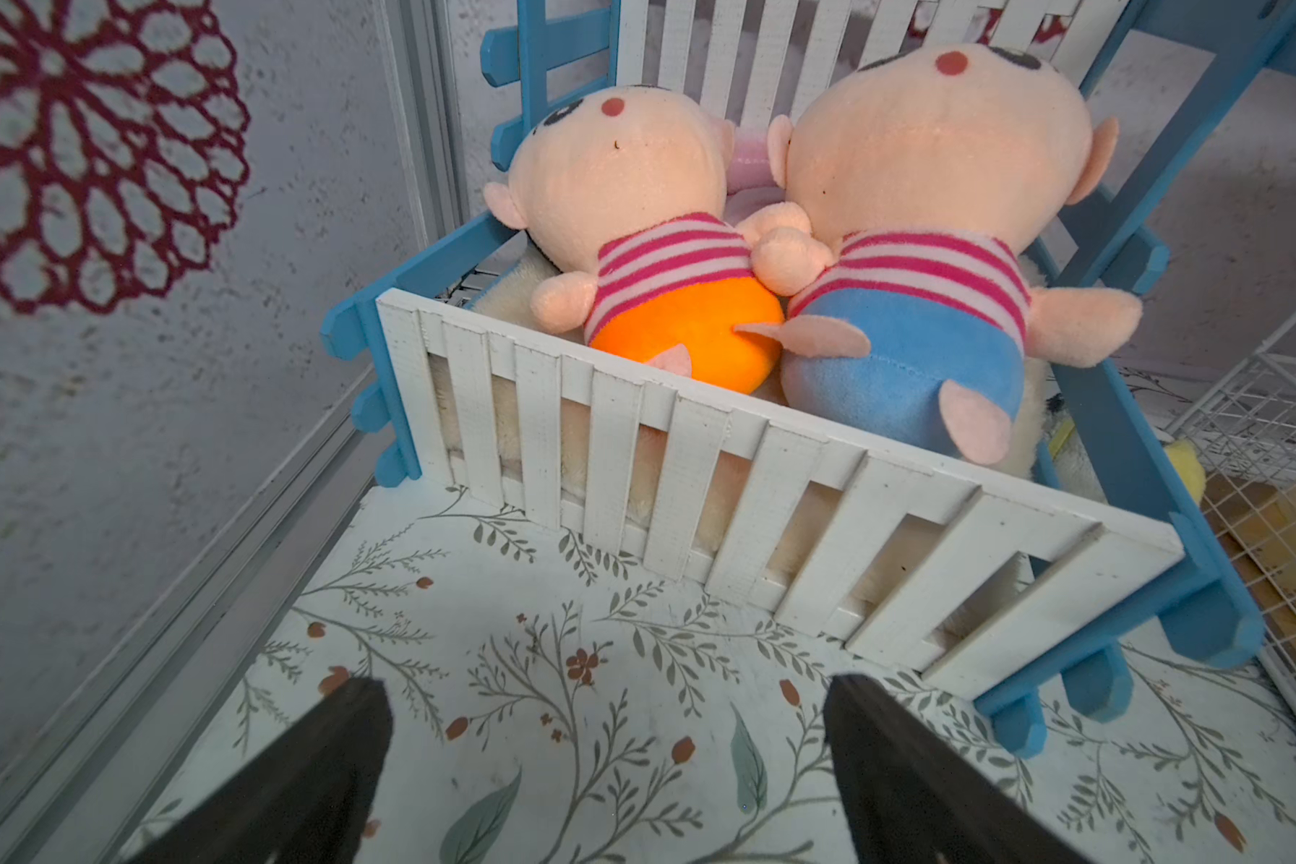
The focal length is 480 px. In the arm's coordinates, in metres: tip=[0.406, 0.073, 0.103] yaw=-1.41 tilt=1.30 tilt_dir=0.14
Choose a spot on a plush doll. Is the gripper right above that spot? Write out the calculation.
Plush doll: at (939, 154)
Going straight down, the gripper lands at: (602, 822)
Gap right in the image ~ 0.115 m
Gap up in the image ~ 0.158 m
Image right, in the arm's axes = (cos(yaw), sin(yaw)) = (cos(-1.41), sin(-1.41)) = (0.160, -0.987)
Image up, in the arm's axes = (-sin(yaw), cos(yaw)) = (0.987, 0.160)
Move = gap right * image right + gap up * image up = 0.115 * (0.160, -0.987) + 0.158 * (0.987, 0.160) = (0.174, -0.088) m
New position = tip + move = (0.406, 0.073) + (0.174, -0.088) = (0.580, -0.015) m
Length of the move = sqrt(0.174**2 + (-0.088)**2) = 0.195 m
Lined up (within 0.02 m)? 0.195 >= 0.02, so no
